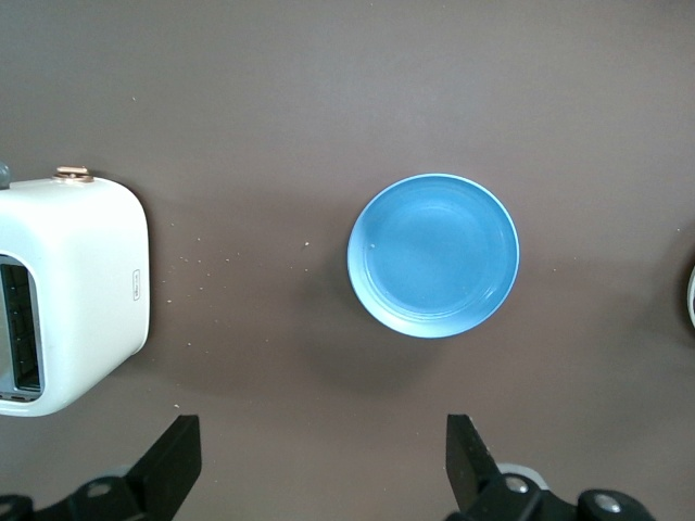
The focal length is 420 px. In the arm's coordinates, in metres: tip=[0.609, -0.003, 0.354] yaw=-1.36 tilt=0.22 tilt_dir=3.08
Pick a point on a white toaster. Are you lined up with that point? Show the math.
White toaster: pixel (66, 291)
Going straight down, the gripper lands at: (359, 230)
Offset right in the image ≈ -0.264 m
Offset up in the image ≈ -0.024 m
Image right, in the arm's axes = (cos(yaw), sin(yaw)) = (cos(-1.36), sin(-1.36)) = (0.209, -0.978)
Image up, in the arm's axes = (-sin(yaw), cos(yaw)) = (0.978, 0.209)
Move = offset right × image right + offset up × image up = -0.264 × (0.209, -0.978) + (-0.024) × (0.978, 0.209) = (-0.079, 0.253) m
Target = tip + move = (0.609, -0.003) + (-0.079, 0.253) = (0.530, 0.250) m
Distance to move = √((-0.079)² + 0.253²) = 0.265 m
Lined up (within 0.02 m)? 0.265 ≥ 0.02, so no
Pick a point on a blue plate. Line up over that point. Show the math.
Blue plate: pixel (434, 255)
Going straight down, the gripper lands at: (359, 230)
Offset right in the image ≈ 0.090 m
Offset up in the image ≈ -0.035 m
Image right, in the arm's axes = (cos(yaw), sin(yaw)) = (cos(-1.36), sin(-1.36)) = (0.209, -0.978)
Image up, in the arm's axes = (-sin(yaw), cos(yaw)) = (0.978, 0.209)
Move = offset right × image right + offset up × image up = 0.090 × (0.209, -0.978) + (-0.035) × (0.978, 0.209) = (-0.015, -0.095) m
Target = tip + move = (0.609, -0.003) + (-0.015, -0.095) = (0.594, -0.098) m
Distance to move = √((-0.015)² + (-0.095)²) = 0.096 m
Lined up before moving (within 0.02 m)? 0.096 ≥ 0.02, so no
